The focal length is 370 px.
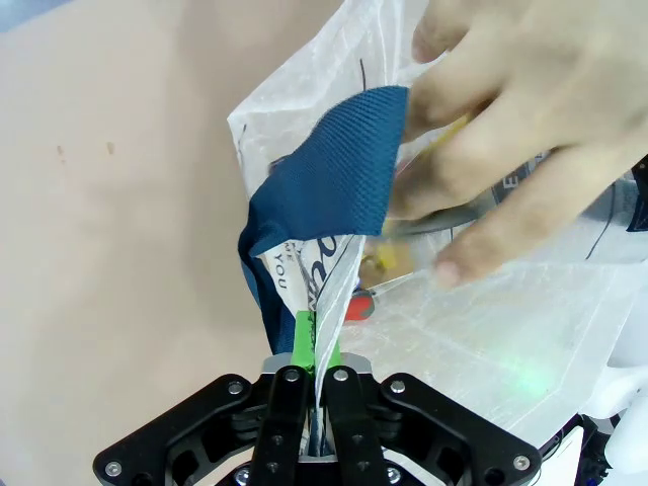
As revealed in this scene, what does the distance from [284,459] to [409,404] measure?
4.1 centimetres

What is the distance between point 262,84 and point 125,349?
1.017 ft

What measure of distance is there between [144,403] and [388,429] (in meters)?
0.347

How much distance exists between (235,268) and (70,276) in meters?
0.176

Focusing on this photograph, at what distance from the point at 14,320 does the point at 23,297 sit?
1.27 inches

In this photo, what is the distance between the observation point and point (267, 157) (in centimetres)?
35.6

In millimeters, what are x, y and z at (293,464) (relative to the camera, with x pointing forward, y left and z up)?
(72, 7, -48)

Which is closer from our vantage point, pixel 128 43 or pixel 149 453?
pixel 149 453

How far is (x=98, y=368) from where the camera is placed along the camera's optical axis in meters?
0.327

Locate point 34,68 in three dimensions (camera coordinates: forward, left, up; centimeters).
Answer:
(26.5, 30.5, 19.0)

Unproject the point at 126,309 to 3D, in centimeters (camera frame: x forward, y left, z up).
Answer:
(33.2, 20.0, -6.2)

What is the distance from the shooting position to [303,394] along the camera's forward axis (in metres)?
0.099

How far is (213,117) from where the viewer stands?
337 mm

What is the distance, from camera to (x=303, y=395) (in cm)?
9.8

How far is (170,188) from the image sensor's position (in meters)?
0.333

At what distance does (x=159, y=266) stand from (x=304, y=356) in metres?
0.268

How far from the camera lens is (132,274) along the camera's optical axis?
330 mm

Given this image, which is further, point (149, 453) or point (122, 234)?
point (122, 234)

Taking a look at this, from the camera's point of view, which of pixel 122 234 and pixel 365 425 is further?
pixel 122 234

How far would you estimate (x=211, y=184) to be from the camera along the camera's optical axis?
0.346 m

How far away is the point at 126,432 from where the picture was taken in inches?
13.52
